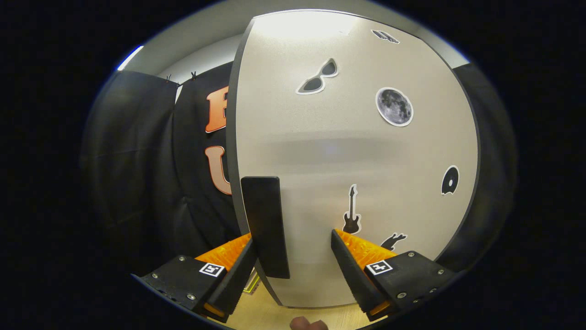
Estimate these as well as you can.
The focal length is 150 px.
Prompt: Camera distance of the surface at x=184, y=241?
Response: ~0.634 meters.

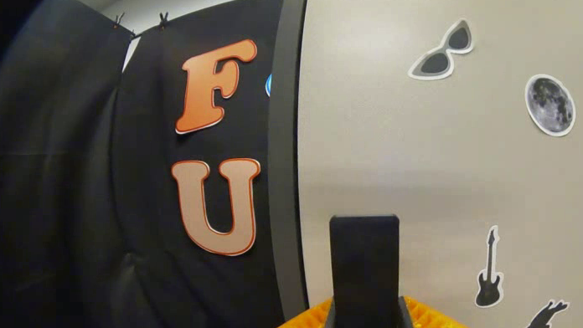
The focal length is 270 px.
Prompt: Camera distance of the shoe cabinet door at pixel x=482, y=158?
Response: ~0.138 meters.

